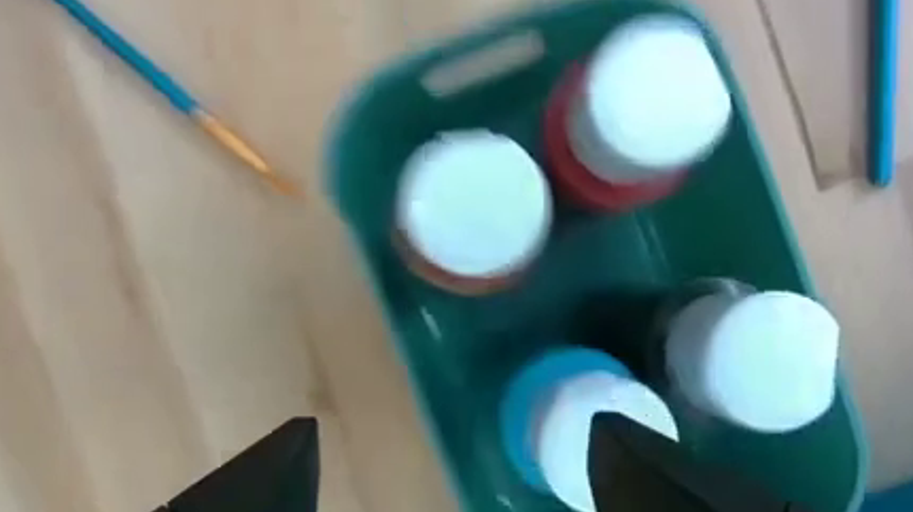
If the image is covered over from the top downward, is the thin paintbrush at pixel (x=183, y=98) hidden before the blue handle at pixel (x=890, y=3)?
No.

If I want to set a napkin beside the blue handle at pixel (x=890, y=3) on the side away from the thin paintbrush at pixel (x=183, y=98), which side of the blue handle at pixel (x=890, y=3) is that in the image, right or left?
Right.

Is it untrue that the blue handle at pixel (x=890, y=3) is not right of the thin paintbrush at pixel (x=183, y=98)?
Yes.

